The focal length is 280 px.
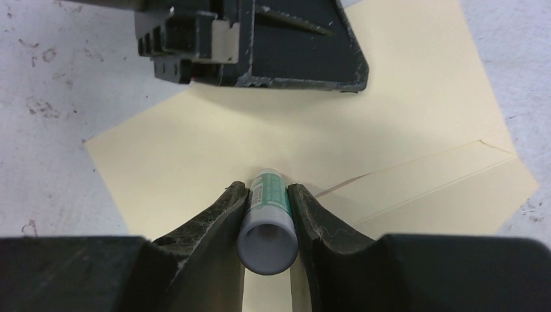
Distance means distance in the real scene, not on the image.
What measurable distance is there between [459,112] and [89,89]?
21.0 centimetres

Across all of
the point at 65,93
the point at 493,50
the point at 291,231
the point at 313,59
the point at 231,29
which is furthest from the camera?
the point at 65,93

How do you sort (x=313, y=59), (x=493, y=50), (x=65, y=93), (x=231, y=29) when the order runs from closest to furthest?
(x=231, y=29), (x=313, y=59), (x=493, y=50), (x=65, y=93)

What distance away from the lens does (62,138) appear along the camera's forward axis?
0.561 ft

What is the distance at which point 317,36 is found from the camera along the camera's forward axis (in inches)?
4.50

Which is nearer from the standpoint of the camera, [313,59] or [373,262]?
[373,262]

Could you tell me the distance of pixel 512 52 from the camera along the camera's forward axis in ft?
0.474

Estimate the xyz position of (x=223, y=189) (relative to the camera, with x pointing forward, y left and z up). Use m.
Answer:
(0.166, 0.030, -0.020)

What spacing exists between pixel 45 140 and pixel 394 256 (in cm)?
21.0

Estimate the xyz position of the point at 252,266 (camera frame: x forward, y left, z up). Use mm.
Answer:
(94, 7, -37)

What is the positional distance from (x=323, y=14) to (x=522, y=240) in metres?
0.105

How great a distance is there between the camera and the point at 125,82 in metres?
0.163

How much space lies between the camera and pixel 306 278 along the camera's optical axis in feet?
0.262

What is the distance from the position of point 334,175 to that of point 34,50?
191 mm

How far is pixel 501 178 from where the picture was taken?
0.152 m

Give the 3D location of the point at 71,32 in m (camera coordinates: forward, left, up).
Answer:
(0.162, 0.118, 0.071)

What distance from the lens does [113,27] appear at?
0.524 ft

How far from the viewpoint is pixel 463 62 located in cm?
14.7

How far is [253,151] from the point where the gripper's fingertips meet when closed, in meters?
0.026

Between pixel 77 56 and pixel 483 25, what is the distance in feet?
0.736

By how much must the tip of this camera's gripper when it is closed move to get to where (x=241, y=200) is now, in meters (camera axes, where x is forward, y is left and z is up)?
(-0.035, 0.010, 0.000)

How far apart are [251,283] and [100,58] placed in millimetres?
161

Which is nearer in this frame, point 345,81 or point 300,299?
point 300,299

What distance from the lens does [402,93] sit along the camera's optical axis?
0.151 m

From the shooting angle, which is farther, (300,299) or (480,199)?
(480,199)

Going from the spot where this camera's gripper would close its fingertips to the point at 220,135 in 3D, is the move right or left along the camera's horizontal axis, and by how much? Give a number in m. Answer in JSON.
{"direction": "left", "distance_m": 0.027}

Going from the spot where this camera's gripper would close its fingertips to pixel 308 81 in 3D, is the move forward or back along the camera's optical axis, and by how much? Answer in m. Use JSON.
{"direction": "back", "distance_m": 0.038}
